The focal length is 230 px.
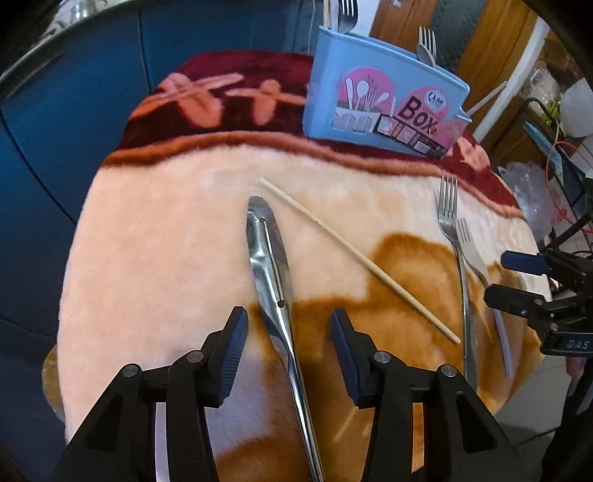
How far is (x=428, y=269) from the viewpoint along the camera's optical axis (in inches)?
5.97

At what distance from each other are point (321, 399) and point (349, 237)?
0.342ft

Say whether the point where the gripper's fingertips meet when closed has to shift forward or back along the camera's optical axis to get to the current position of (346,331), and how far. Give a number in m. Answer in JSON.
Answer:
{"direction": "back", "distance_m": 0.034}

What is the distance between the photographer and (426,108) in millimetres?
160

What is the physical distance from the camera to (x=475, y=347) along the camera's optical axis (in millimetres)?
128

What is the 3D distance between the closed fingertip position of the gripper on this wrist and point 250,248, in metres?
0.04

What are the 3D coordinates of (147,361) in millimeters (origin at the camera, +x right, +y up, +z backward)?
(-81, -61, -100)

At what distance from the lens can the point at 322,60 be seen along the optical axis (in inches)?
5.54

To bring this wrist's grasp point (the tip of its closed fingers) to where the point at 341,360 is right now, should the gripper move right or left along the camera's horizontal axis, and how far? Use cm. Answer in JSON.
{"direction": "right", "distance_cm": 2.2}

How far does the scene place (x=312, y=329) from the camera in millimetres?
124

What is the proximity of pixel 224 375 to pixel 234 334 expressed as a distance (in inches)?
0.91

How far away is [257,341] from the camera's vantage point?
11.7 cm

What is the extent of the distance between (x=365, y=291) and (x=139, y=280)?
0.468 ft

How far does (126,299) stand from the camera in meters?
0.11

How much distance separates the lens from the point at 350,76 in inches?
5.52

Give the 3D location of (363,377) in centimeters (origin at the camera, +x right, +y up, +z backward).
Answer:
(2.5, -4.4, -7.0)

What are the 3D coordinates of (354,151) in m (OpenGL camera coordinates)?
(0.060, 0.097, -0.196)

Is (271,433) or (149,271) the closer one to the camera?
(271,433)

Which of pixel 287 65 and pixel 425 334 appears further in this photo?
pixel 287 65

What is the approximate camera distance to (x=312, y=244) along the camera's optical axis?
14.6 centimetres

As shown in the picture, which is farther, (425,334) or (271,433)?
(425,334)

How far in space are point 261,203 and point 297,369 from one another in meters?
0.10

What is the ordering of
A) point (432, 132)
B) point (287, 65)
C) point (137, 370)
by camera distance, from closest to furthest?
1. point (137, 370)
2. point (432, 132)
3. point (287, 65)

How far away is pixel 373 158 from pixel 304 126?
7.6 cm

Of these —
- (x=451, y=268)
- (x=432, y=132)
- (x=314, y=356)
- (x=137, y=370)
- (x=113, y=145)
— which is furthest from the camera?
(x=113, y=145)

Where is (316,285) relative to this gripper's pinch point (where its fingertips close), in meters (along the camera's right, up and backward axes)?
(0.015, 0.016, -0.005)
